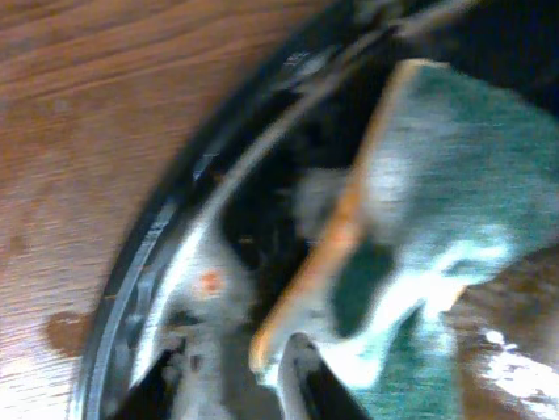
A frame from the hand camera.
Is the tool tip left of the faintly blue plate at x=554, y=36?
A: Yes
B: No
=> A
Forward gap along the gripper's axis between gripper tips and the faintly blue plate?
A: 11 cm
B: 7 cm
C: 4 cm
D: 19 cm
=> B
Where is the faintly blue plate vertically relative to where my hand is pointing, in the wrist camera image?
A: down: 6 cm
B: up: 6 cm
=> B
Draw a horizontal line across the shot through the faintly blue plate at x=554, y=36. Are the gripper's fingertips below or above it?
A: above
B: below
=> B
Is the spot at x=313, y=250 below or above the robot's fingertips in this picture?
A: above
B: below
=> A
